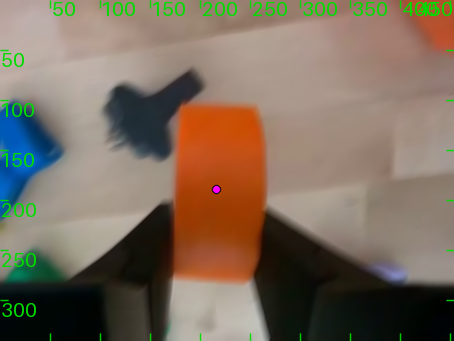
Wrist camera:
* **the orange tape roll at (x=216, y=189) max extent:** 50 mm
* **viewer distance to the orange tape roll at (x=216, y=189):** 81 mm
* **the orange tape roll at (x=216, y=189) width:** 23 mm
